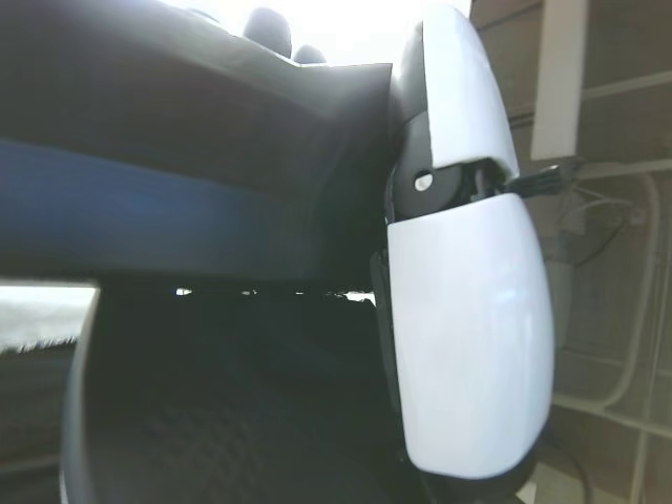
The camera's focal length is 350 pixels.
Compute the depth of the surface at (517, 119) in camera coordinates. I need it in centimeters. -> 217.1 cm
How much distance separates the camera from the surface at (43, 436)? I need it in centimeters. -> 49.9 cm
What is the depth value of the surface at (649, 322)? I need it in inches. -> 75.4 in
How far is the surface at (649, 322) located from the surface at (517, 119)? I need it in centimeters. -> 142.5 cm
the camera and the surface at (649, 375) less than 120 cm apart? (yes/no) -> no
